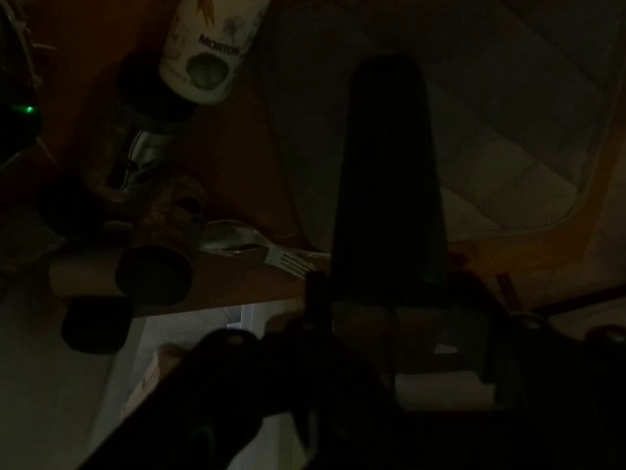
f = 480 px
The quilted mat near (518, 130) sits 30.9 centimeters from the camera.
Comparing the surface at (295, 299) with the white canister near (210, 53), the nearer to the camera is the white canister near (210, 53).
Between the surface at (613, 78) and the surface at (618, 280), the one that comes first in depth is the surface at (613, 78).
The surface at (25, 158) is at a depth of 32.6 centimeters.
The distance from the camera to the surface at (505, 129) comes out to 30.8 centimeters.
The z-distance from the camera to the surface at (218, 138) is 31.7 centimeters.
